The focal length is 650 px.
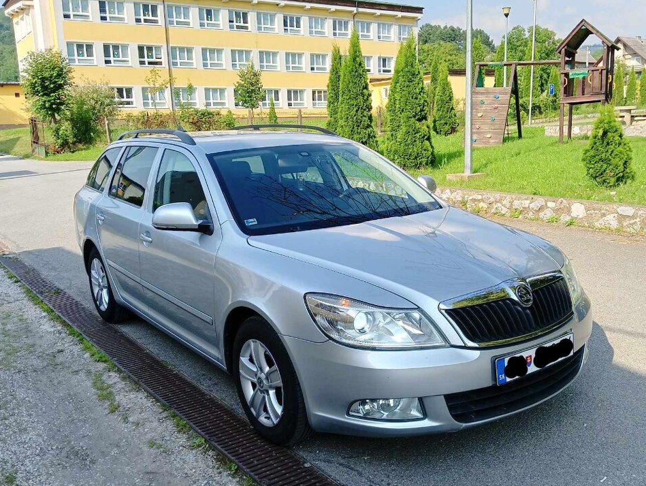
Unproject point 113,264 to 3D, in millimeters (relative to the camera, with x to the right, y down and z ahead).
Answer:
(-1805, 188, 5714)

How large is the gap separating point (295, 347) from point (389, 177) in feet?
6.93

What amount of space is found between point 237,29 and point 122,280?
5304 centimetres

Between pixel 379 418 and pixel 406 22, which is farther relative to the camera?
pixel 406 22

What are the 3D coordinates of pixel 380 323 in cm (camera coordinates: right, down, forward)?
(28, 39, 312)

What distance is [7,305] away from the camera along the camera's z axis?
6.97 metres

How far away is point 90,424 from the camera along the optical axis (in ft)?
13.5

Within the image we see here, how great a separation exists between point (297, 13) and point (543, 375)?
58.5 m

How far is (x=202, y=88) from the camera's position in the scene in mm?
53779

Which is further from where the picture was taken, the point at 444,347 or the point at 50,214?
the point at 50,214

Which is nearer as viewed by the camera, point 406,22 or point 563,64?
point 563,64

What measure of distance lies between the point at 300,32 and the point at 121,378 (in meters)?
57.2

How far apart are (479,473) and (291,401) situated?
3.39 ft

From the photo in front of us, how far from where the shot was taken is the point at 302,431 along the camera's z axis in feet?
11.4

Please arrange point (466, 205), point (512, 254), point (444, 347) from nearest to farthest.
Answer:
point (444, 347)
point (512, 254)
point (466, 205)

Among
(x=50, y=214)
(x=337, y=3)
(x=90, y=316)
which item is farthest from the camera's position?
(x=337, y=3)

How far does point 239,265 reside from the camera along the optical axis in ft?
12.3

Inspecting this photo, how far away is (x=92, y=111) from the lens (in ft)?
114

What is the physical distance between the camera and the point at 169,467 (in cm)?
351

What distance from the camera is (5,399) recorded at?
4576mm

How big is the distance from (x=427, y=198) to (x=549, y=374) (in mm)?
1861

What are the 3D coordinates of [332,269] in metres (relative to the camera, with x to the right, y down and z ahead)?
(0.05, 0.14, 3.37)

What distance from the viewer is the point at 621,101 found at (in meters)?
40.6
